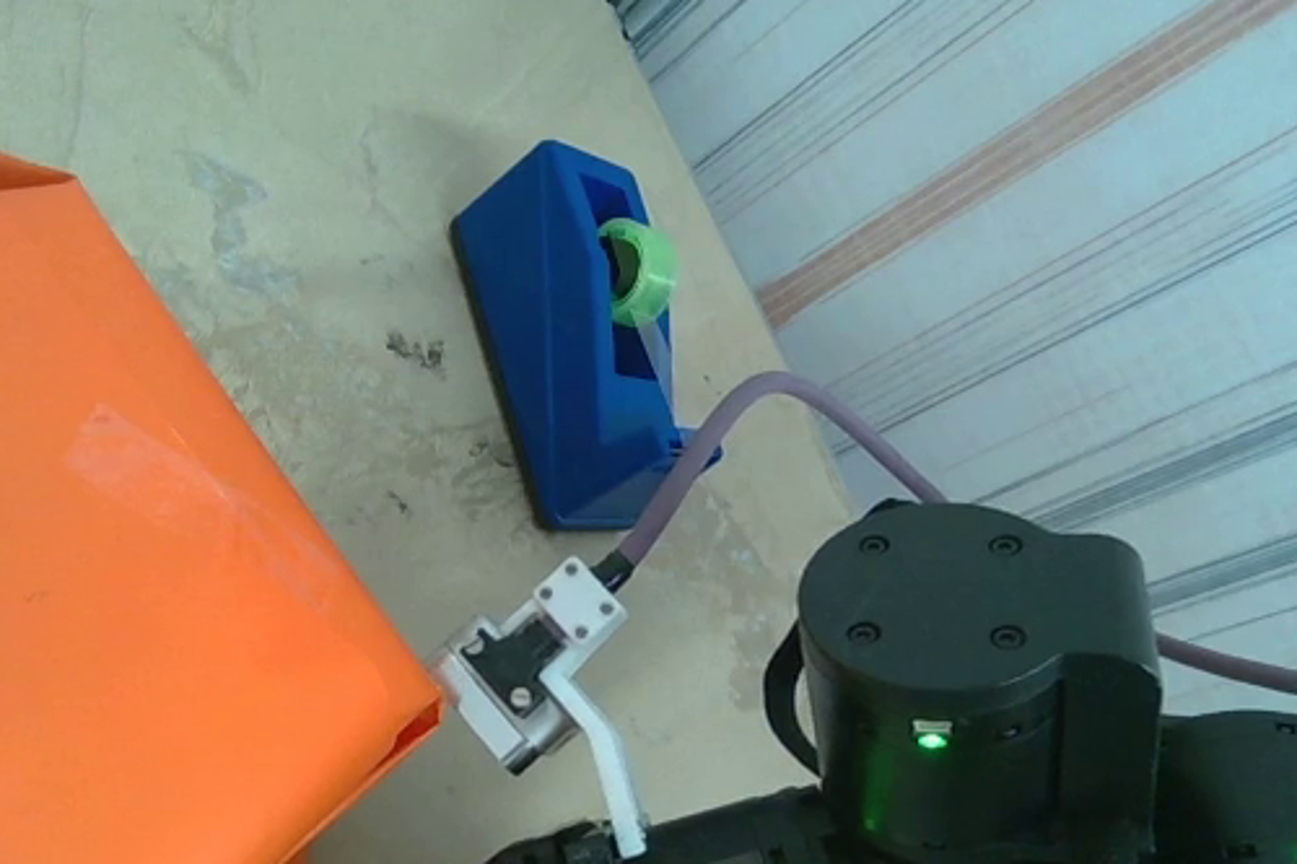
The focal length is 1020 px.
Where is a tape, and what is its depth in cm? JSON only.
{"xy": [644, 255], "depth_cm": 41.7}
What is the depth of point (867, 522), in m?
0.230
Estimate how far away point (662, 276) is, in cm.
42.1
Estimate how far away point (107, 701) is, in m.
0.198
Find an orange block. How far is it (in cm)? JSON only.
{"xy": [92, 673], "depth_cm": 19.8}
